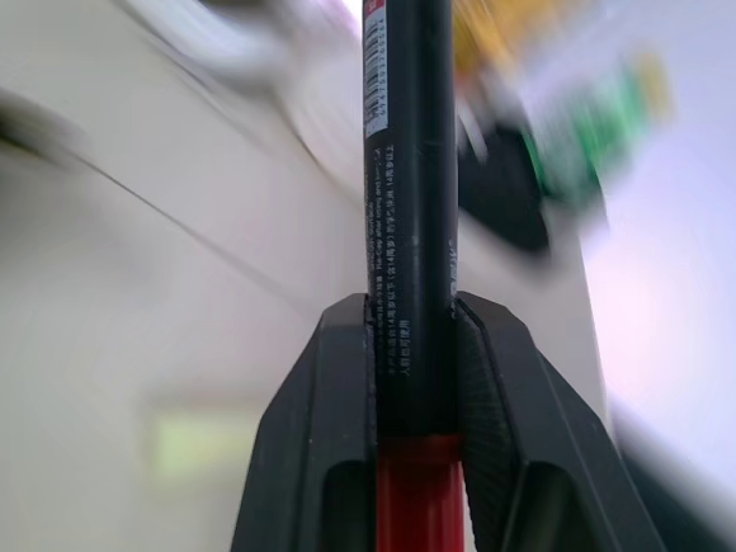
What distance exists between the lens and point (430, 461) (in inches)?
3.22

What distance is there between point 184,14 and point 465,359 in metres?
0.34

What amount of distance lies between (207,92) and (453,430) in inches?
13.07

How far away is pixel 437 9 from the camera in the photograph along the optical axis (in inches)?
3.58

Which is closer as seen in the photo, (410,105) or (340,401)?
(340,401)

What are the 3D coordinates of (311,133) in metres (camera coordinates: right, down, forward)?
(-0.042, -0.107, 0.375)

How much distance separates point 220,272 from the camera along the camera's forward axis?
283mm

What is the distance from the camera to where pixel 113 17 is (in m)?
0.33

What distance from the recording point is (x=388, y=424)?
82 millimetres

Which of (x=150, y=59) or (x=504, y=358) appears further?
(x=150, y=59)

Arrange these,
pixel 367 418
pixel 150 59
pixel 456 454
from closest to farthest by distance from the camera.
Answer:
pixel 367 418 → pixel 456 454 → pixel 150 59

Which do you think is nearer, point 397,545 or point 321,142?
point 397,545

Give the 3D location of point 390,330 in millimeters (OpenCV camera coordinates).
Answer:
(4, 9, 85)

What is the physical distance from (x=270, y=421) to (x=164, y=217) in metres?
0.24

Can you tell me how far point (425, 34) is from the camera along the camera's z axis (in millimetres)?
89

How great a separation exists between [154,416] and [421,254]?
0.17 m

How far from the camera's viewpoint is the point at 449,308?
0.09 metres

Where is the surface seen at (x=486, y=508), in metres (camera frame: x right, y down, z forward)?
(0.016, 0.031, 0.067)

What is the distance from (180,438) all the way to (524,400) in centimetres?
19.1

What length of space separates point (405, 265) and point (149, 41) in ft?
1.14

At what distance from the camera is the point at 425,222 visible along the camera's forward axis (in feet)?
0.28

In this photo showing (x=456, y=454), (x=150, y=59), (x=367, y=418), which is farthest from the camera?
(x=150, y=59)

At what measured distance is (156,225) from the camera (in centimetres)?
26.9
